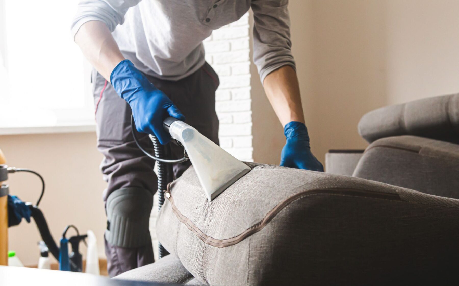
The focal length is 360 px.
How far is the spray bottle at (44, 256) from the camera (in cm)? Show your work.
Edge pixels: (43, 241), (42, 268)
Real span ≈ 14.6 cm
Span in the image = √((43 − 42)² + (268 − 241)²) = 27 px
Distance = focal length × real span ÷ span in the image = 360 × 14.6 ÷ 27 = 194.7 cm
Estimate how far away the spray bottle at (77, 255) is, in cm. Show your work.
Edge pixels: (78, 235), (73, 271)
Real span ≈ 19.6 cm
Span in the image = √((78 − 73)² + (271 − 235)²) = 36 px
Distance = focal length × real span ÷ span in the image = 360 × 19.6 ÷ 36 = 196.0 cm
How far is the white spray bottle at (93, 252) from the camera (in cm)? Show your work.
Edge pixels: (92, 231), (92, 274)
Real span ≈ 26.0 cm
Span in the image = 274 − 231 = 43 px
Distance = focal length × real span ÷ span in the image = 360 × 26.0 ÷ 43 = 217.7 cm
